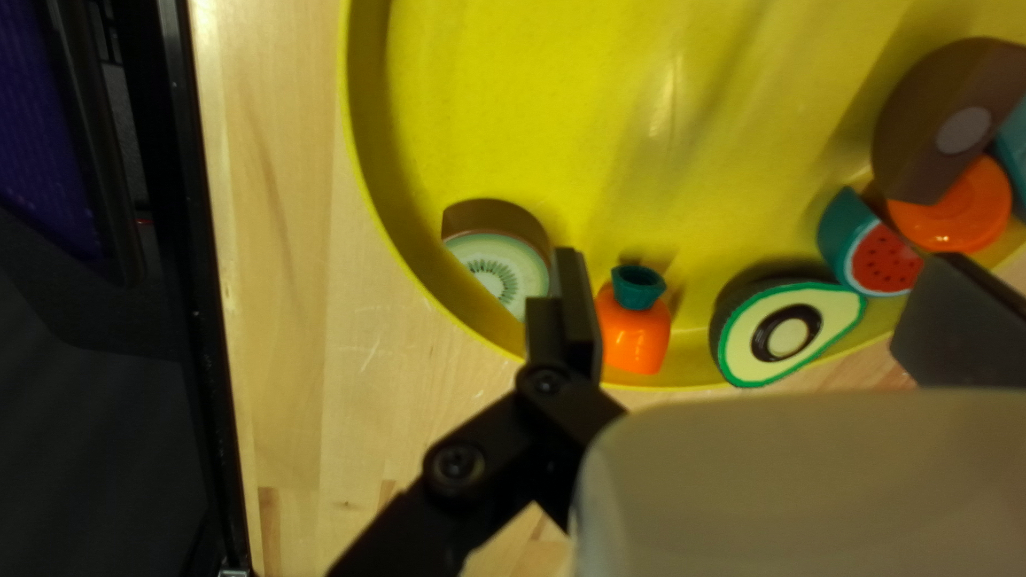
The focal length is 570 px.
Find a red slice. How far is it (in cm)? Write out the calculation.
Pixel: (885, 261)
Edges: (865, 288), (904, 242)
Size in the image = sqrt((904 - 865)**2 + (288 - 242)**2) = 60 px
Actual size ~ 2.2 cm
Depth = focal length * actual size / size in the image = 570 * 2.2 / 60 = 20.9 cm
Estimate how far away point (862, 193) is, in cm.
21.8
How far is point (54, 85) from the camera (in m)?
0.16
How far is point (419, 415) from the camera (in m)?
0.30
